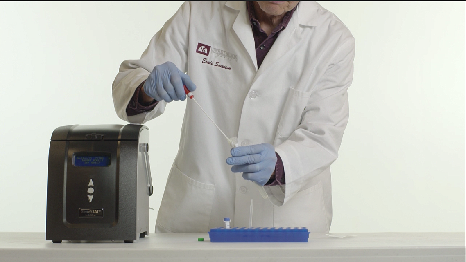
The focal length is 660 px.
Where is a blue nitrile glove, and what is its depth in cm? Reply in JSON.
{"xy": [168, 83], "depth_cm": 157.1}
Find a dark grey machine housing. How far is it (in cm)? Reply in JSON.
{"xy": [98, 183], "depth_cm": 143.5}
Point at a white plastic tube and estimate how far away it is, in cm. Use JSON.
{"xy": [257, 186], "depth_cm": 159.0}
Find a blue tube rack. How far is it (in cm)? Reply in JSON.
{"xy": [259, 235], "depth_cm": 137.2}
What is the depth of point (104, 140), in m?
1.45
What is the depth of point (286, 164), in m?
1.57
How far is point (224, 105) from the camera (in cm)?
181.2
